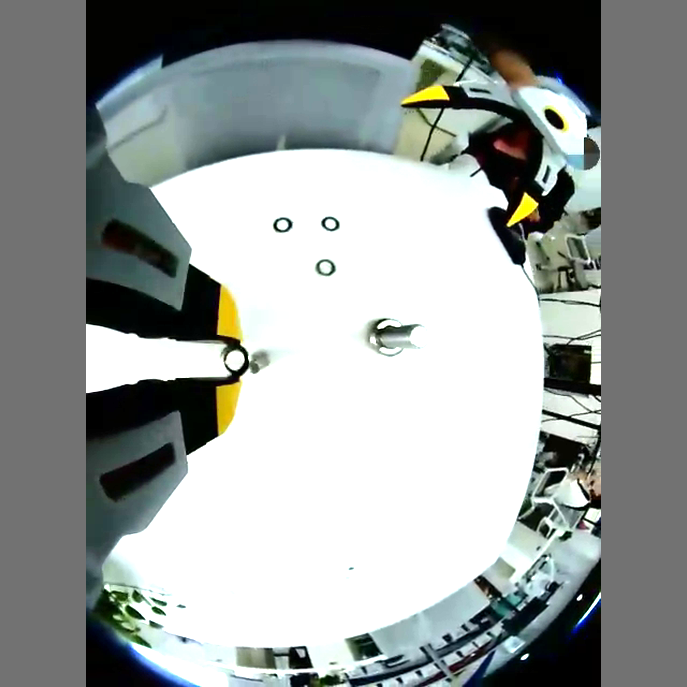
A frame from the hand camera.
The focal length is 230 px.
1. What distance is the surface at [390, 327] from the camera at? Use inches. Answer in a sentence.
The distance between the lens and the surface at [390, 327] is 7.7 inches.
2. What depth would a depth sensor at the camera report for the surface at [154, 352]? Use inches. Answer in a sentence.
The distance from the camera to the surface at [154, 352] is 6.5 inches.
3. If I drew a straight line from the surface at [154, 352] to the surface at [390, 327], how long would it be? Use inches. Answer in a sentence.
The actual distance between the surface at [154, 352] and the surface at [390, 327] is close to 8.9 inches.
